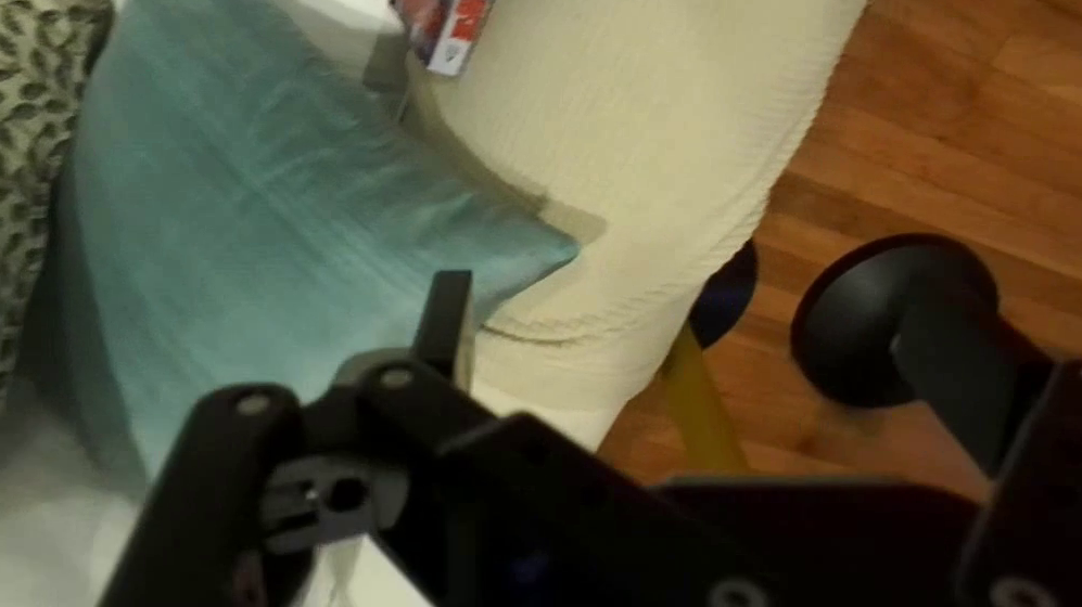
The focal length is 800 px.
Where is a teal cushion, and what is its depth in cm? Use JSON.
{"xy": [255, 217], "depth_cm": 47.0}
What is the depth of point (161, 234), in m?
0.495
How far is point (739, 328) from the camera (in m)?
1.370
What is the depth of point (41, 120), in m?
0.529
